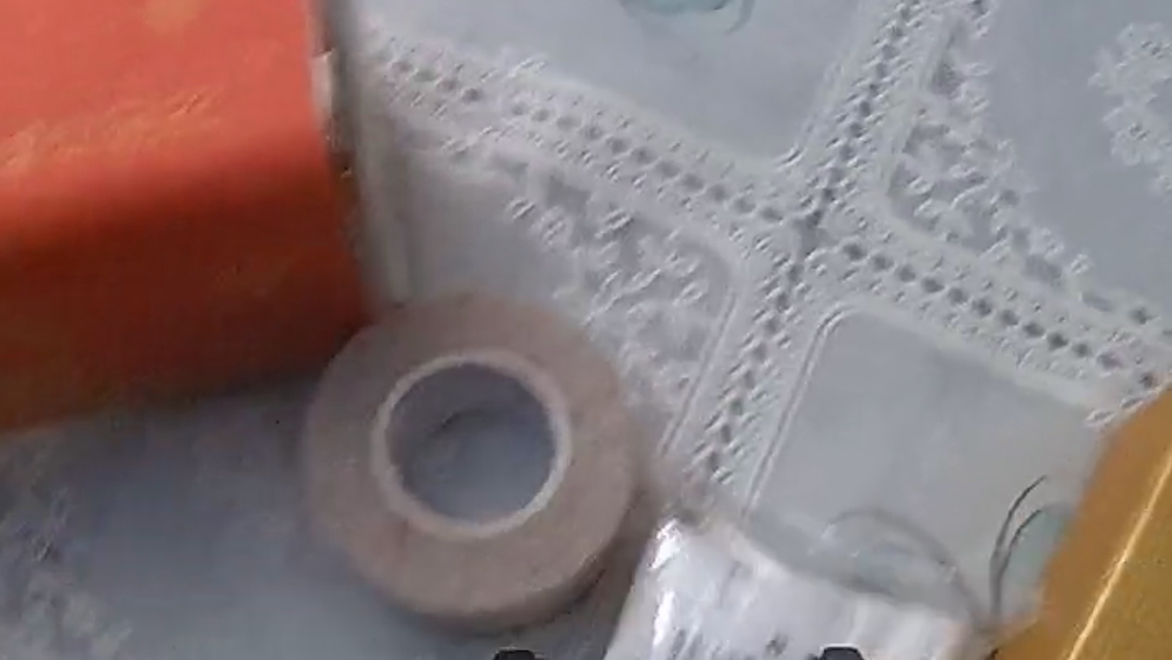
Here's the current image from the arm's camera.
Judging by the image, how wide do you think the tape roll is? Answer: About 5.1cm.
dist the tape roll located at 440,360 to the orange tin located at 48,174? Answer: About 6.5cm.
